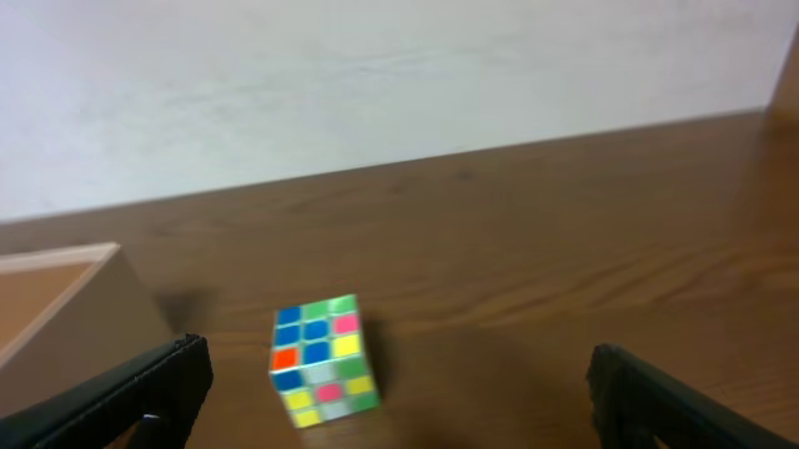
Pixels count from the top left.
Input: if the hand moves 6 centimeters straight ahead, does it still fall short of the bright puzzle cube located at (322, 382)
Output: yep
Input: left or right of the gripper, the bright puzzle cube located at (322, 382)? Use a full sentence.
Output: To center on the bright puzzle cube located at (322, 382), the arm must translate left.
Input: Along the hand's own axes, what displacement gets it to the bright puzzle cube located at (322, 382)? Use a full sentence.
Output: The hand-frame displacement from the fingertips to the bright puzzle cube located at (322, 382) is 4.5 centimeters left, 12.0 centimeters down and 11.2 centimeters forward.
